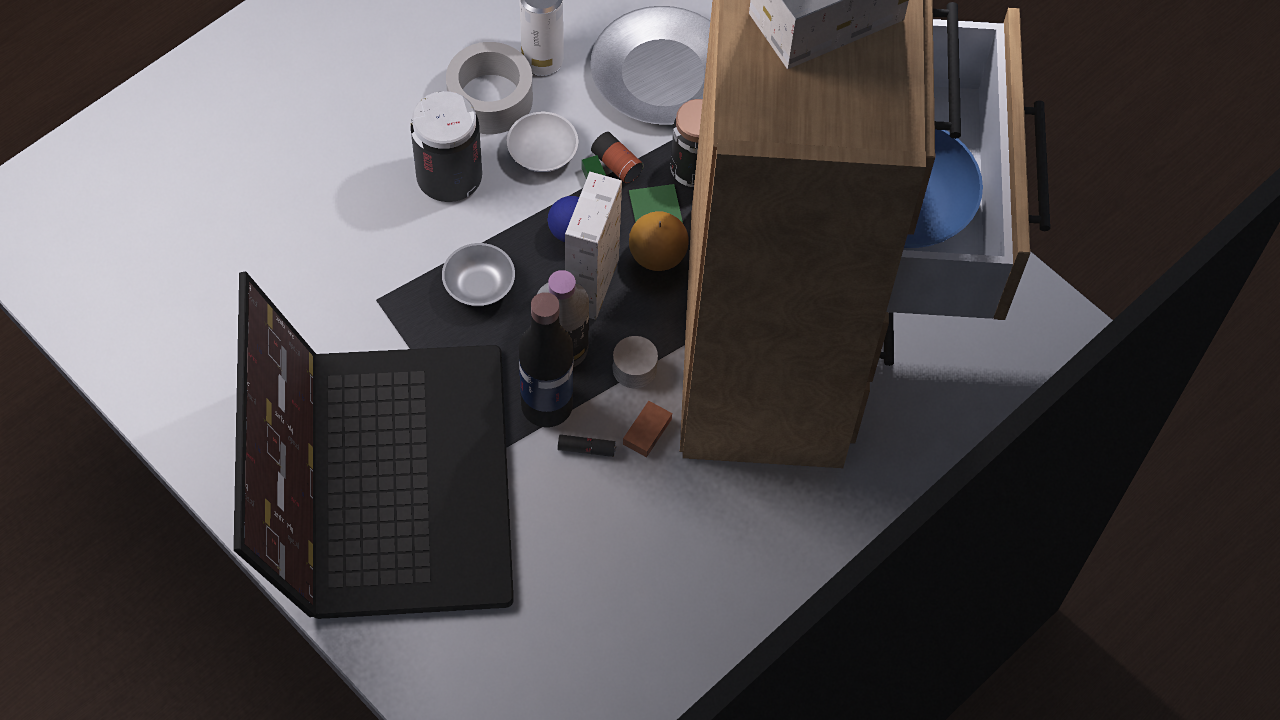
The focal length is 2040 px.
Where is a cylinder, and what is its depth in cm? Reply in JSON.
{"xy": [635, 362], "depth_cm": 236.0}
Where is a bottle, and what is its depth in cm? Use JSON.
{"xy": [546, 365], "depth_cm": 222.7}
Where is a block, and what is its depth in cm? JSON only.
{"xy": [647, 428], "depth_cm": 234.1}
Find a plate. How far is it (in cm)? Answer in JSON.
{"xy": [652, 62], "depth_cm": 260.2}
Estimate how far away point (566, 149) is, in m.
2.53
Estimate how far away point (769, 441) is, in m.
2.29
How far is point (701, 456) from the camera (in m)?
2.33
